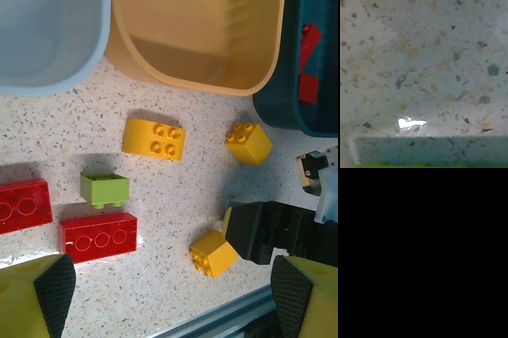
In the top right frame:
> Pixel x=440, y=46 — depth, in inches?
Roughly 2.8 in from the viewpoint.
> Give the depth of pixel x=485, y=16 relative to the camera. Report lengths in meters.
Estimated at 0.066 m.
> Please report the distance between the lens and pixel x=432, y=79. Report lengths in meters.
About 0.075 m from the camera.
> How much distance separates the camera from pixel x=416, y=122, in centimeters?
8.1 cm, roughly.
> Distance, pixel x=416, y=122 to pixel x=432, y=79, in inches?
approx 0.7 in
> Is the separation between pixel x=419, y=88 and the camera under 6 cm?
No.
